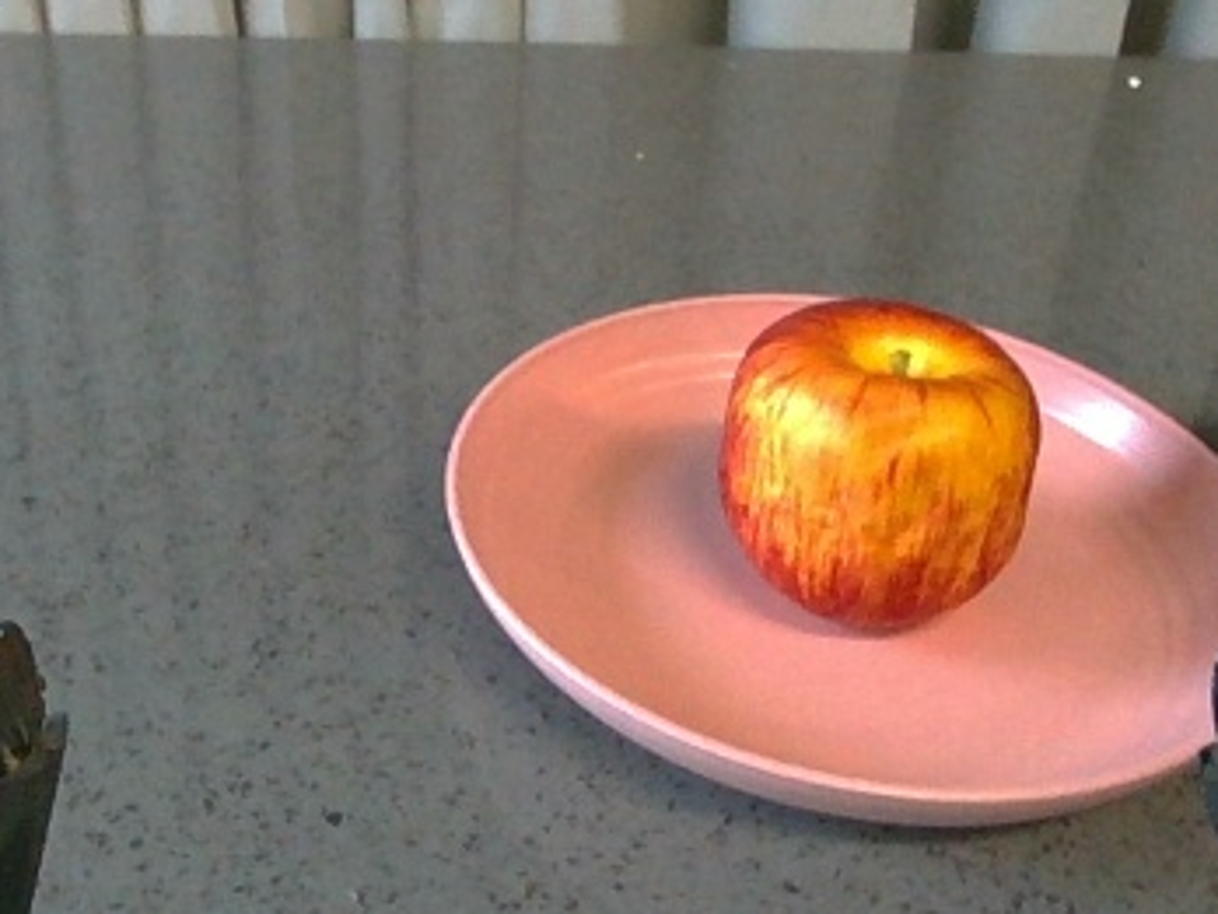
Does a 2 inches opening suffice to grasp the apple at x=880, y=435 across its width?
no
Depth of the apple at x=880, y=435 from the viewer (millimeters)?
290 millimeters
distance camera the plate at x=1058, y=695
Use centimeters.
30.6 centimeters
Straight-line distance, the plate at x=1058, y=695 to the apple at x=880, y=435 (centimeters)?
7.5 centimeters
